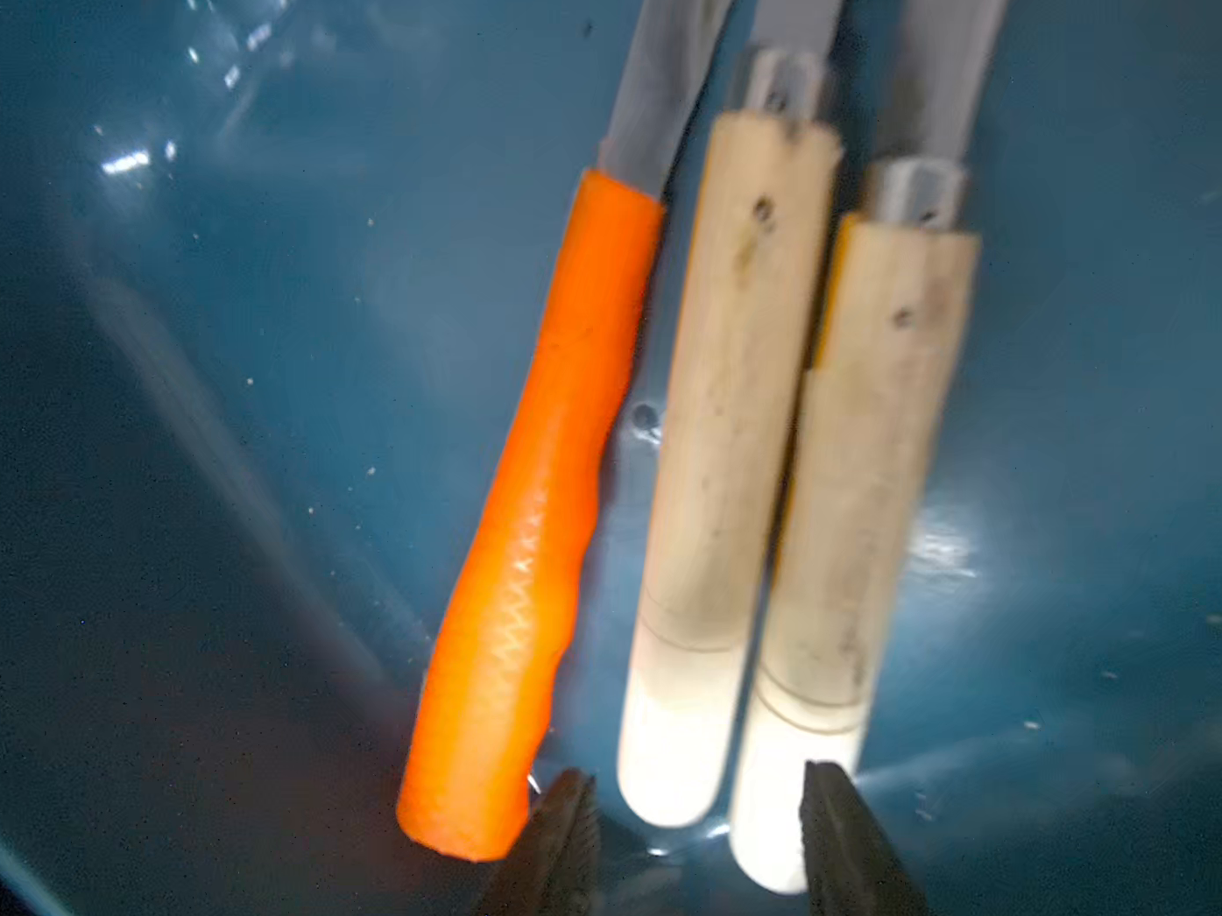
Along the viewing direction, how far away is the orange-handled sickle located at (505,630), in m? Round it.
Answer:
Around 0.12 meters.
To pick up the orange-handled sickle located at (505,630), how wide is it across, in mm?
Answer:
Approximately 22 millimeters.
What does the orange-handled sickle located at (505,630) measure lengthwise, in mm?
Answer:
I'd say 142 millimeters.
